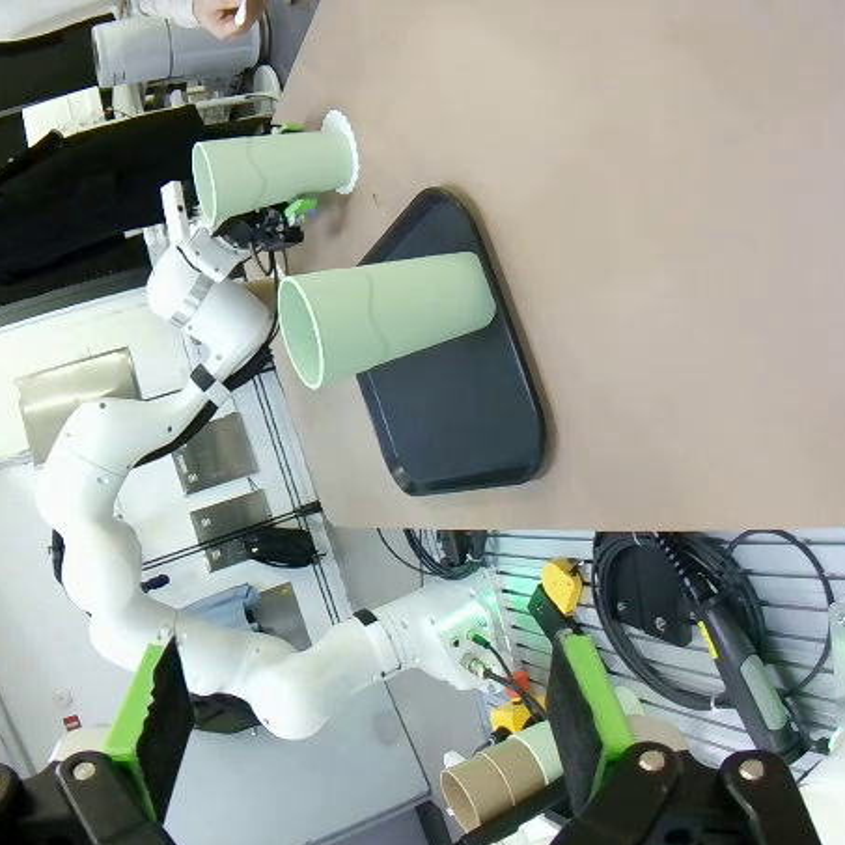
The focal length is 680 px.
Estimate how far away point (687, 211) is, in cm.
32.7
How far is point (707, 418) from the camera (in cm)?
36.4
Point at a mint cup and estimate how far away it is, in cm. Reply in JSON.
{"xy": [357, 318], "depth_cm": 47.4}
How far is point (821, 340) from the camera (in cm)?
27.4
